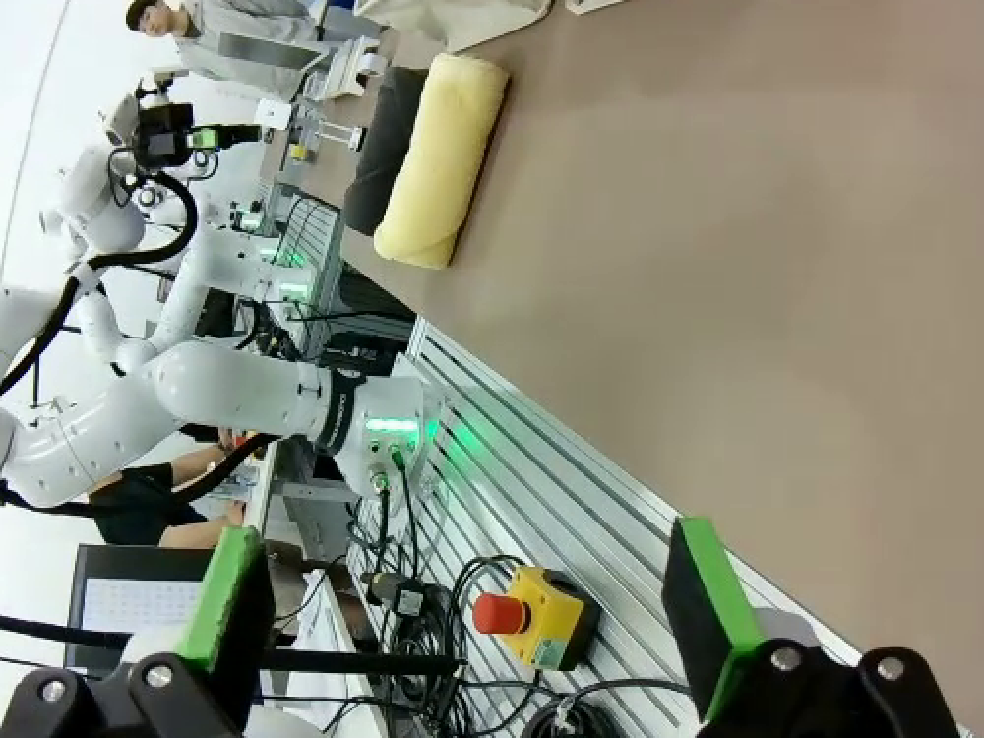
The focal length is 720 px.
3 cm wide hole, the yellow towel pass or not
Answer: nope
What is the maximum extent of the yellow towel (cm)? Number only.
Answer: 20.7
